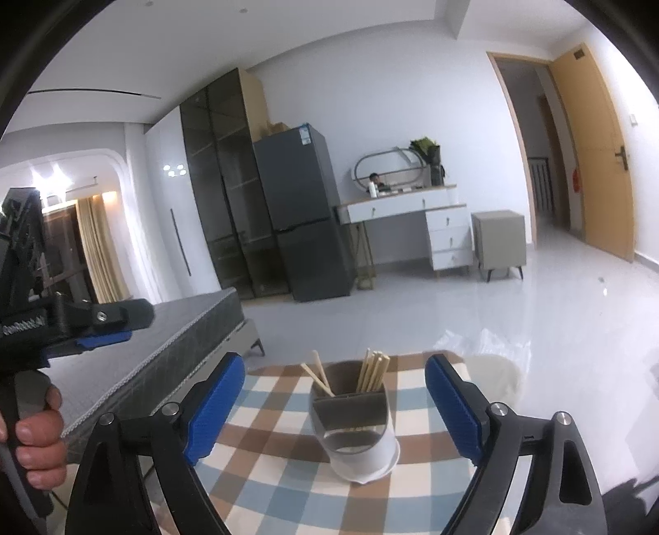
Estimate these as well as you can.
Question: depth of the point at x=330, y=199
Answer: Somewhere near 73.9in.

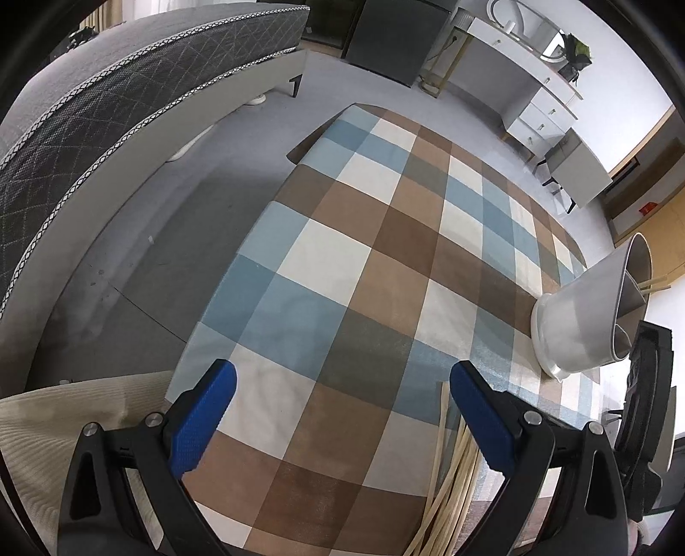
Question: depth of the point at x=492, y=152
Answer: Somewhere near 47.6in.

